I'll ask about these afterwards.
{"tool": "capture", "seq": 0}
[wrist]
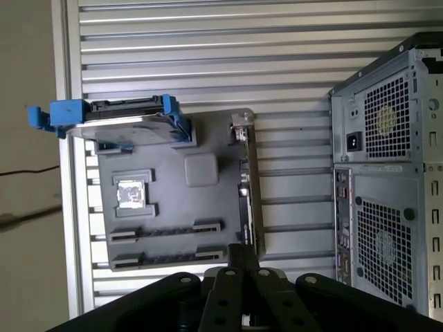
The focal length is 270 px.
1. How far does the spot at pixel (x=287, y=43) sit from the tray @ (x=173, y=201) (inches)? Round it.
approximately 10 in
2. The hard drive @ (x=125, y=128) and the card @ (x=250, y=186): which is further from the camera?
the card
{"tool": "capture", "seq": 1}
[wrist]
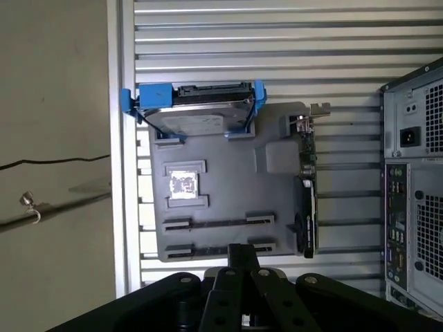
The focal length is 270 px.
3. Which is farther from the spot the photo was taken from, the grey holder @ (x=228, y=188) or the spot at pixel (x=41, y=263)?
the spot at pixel (x=41, y=263)
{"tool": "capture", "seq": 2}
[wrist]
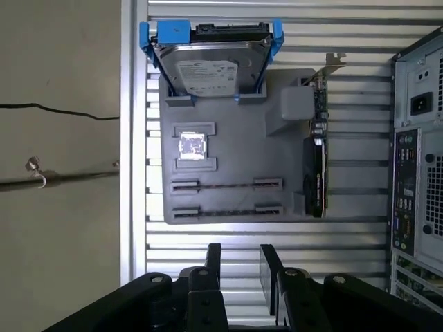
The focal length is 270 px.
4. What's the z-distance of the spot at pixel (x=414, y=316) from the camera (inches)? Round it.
approximately 3 in
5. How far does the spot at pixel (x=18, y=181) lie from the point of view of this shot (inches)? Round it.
approximately 16 in
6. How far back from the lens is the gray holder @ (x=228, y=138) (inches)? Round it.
approximately 15 in
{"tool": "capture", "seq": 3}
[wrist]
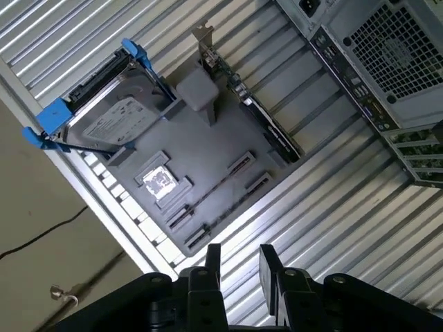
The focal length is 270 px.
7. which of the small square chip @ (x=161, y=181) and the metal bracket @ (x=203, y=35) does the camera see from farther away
the small square chip
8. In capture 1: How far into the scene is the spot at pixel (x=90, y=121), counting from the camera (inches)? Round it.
approximately 46 in
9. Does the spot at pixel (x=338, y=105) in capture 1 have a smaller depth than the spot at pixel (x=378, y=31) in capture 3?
no
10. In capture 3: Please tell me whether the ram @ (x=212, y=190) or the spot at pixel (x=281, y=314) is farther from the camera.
the ram @ (x=212, y=190)
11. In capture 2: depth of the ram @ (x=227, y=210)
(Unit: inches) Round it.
approximately 15 in
